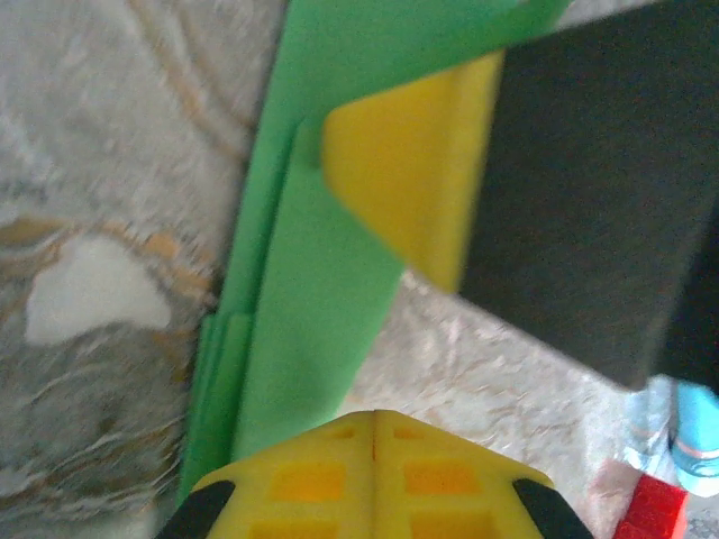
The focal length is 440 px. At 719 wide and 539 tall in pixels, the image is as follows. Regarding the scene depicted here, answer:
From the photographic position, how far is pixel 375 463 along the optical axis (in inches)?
2.65

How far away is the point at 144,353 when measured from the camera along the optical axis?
80mm

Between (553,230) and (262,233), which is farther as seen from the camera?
(262,233)

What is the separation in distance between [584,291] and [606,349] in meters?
0.01

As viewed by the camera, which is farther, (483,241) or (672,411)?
(672,411)

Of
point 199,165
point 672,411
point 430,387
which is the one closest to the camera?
point 199,165

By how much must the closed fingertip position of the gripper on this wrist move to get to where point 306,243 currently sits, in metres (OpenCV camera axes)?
(-0.015, -0.041, 0.007)

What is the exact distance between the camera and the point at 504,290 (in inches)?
2.65

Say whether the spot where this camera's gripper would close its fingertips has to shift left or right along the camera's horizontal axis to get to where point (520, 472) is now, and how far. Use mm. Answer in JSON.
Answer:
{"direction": "right", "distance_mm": 22}

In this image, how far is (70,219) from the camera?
0.226ft

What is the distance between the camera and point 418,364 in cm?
13.6

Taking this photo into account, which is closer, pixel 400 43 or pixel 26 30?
pixel 26 30

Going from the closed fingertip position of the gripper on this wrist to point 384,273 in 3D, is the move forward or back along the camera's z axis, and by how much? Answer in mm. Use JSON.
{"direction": "forward", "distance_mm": 25}

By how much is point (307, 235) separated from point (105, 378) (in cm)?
4.8

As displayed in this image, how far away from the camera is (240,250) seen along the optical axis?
0.292 feet

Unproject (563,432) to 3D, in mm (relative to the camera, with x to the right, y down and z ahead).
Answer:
(105, 86, 231)

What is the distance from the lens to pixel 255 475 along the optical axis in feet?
0.21

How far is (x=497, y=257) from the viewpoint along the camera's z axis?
0.216 ft

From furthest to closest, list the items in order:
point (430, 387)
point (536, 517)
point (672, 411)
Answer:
point (672, 411) → point (430, 387) → point (536, 517)

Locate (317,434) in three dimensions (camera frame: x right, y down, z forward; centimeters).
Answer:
(-0.8, 2.9, 7.8)

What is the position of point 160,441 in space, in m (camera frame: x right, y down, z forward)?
(-0.040, 0.033, 0.085)

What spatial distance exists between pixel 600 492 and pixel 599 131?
1.057 feet

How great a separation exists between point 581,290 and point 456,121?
0.100 feet

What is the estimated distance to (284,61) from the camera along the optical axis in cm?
8.8

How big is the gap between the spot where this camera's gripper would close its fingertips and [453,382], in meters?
0.07

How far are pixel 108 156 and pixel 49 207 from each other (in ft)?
0.04
